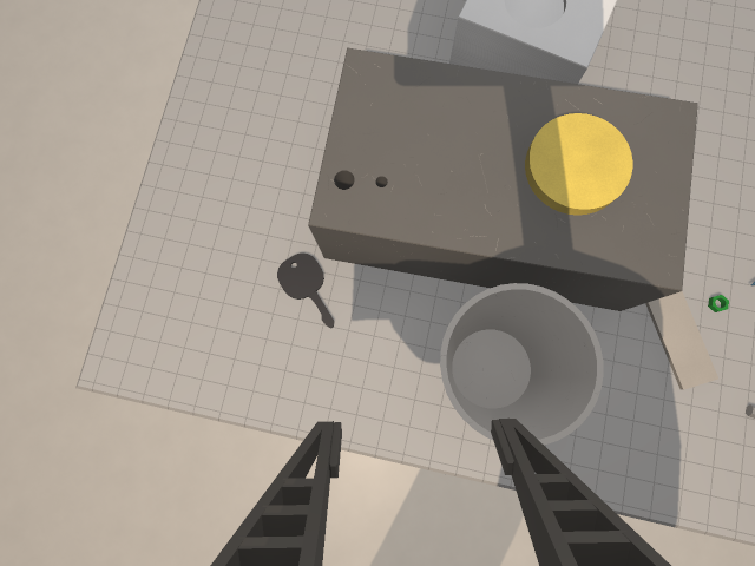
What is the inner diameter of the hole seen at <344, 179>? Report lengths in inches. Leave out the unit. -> 0.4
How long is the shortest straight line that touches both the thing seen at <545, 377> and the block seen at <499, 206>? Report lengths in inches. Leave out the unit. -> 0.5
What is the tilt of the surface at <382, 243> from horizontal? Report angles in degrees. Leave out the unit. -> 89
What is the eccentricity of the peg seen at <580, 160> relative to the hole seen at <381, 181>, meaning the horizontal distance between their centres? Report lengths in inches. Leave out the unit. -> 4.0
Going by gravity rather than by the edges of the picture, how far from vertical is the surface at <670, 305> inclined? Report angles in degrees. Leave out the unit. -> 90
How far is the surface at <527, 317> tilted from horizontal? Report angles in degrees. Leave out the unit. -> 81
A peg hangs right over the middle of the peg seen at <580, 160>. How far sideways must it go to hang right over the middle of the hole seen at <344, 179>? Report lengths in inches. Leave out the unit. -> 4.7
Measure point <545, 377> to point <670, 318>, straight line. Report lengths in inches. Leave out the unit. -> 3.7
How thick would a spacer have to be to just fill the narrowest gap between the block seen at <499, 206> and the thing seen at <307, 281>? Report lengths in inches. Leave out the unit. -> 0.2
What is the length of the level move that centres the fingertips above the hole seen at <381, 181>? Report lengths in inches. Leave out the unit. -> 4.6
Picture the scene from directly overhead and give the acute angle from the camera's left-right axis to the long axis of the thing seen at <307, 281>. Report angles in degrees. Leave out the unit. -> 58
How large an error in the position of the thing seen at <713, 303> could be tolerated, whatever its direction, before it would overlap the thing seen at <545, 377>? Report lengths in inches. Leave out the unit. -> 4.5
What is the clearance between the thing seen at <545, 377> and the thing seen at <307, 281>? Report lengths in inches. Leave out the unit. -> 2.9
